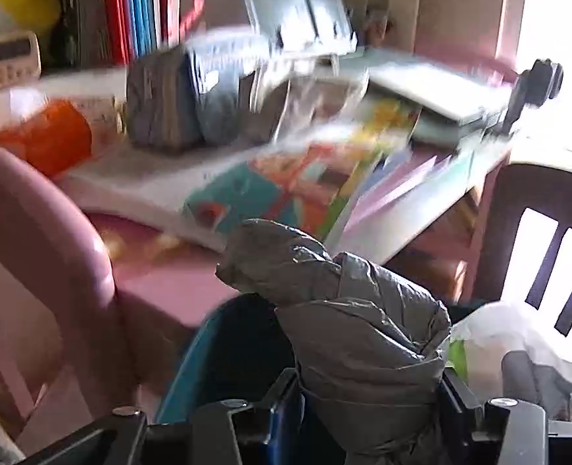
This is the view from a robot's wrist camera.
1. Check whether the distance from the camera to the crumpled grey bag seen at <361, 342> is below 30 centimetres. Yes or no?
yes
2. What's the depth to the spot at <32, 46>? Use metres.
about 0.51 metres
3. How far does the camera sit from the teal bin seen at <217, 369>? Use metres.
about 0.30 metres
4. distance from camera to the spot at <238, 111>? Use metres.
about 0.48 metres
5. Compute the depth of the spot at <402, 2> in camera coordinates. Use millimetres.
about 1217 millimetres
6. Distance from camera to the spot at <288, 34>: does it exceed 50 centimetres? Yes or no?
yes
